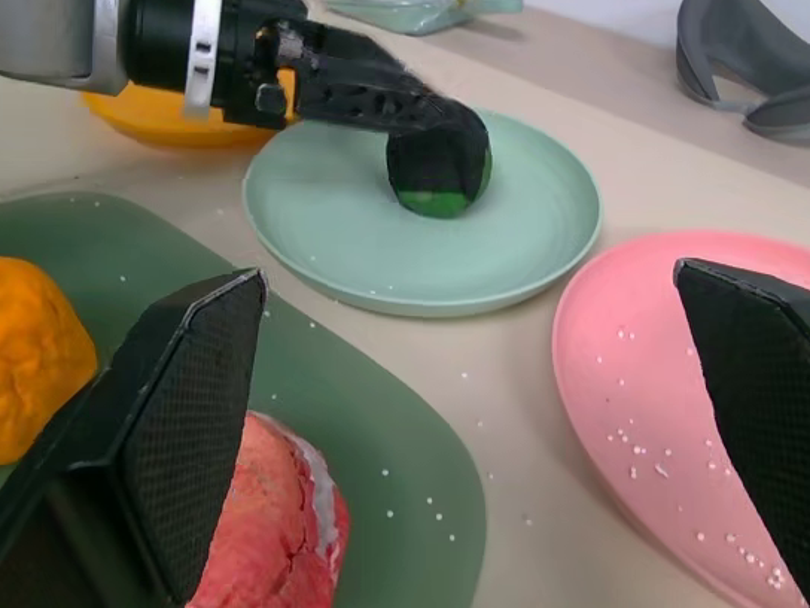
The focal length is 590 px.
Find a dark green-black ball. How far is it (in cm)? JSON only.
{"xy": [438, 167], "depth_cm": 31.0}
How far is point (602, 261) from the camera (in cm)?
28.8
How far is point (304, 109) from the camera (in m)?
0.265
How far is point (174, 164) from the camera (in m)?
0.360
